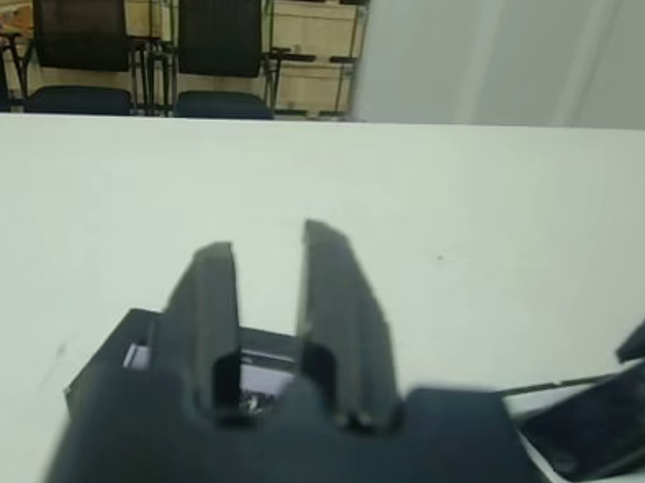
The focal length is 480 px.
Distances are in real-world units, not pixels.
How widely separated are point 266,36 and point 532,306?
2303 millimetres

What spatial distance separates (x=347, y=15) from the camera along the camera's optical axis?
2412 mm

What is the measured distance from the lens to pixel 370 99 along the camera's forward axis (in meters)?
2.522

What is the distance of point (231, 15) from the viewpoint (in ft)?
7.203

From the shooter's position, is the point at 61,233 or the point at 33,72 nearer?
the point at 61,233

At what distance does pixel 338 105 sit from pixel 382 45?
0.333 metres

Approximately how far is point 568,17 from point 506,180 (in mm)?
2026

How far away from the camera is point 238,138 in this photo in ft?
1.778

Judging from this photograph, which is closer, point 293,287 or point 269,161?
point 293,287

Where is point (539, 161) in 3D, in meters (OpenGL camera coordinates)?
(0.243, 0.089, -0.595)

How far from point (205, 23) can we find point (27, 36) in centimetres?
77.9

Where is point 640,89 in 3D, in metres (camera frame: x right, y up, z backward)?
(1.212, 0.576, -2.073)

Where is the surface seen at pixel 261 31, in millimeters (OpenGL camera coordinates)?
(-282, 939, -2264)

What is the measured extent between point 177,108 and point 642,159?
178.4 centimetres

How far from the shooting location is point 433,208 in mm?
403

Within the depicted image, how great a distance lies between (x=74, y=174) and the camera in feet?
1.244

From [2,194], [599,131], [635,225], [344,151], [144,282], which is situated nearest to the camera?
[144,282]

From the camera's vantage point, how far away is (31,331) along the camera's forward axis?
0.197 m

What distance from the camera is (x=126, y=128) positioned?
523mm

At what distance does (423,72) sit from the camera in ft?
7.855

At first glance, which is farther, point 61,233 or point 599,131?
point 599,131

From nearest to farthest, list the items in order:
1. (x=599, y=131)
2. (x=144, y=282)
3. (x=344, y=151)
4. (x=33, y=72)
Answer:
(x=144, y=282) < (x=344, y=151) < (x=599, y=131) < (x=33, y=72)

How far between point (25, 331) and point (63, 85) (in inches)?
89.16
